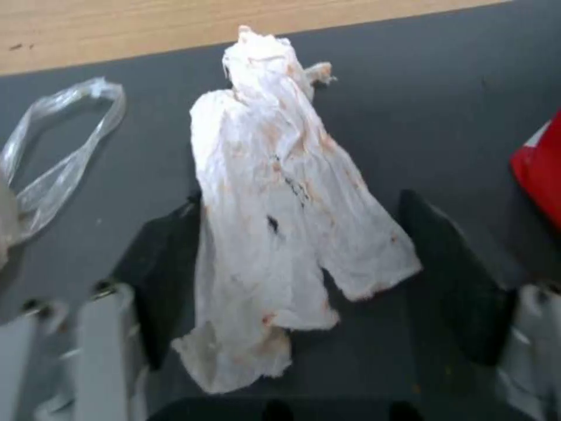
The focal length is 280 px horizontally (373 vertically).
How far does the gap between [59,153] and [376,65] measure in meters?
0.186

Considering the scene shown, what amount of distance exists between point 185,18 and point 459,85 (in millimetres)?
194

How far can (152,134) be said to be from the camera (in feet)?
0.515

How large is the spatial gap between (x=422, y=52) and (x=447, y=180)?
8.3 cm

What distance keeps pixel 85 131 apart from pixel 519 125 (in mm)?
240

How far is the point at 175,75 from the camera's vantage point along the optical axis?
18.0 cm

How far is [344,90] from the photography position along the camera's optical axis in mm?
170

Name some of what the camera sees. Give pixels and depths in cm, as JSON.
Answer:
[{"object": "dark grey mat", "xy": [445, 106], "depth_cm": 16.4}]

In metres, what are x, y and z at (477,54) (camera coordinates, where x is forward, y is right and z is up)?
(0.186, 0.129, 0.075)

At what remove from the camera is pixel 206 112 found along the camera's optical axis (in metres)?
0.137

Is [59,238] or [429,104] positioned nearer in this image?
[59,238]

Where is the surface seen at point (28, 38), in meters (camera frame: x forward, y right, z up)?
(0.205, -0.183, 0.091)

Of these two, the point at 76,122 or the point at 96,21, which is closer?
the point at 76,122

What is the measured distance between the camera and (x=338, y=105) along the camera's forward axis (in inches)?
6.46

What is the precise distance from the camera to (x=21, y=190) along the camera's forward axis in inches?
5.44

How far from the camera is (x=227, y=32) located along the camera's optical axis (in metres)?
0.208

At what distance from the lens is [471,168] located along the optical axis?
0.143 meters
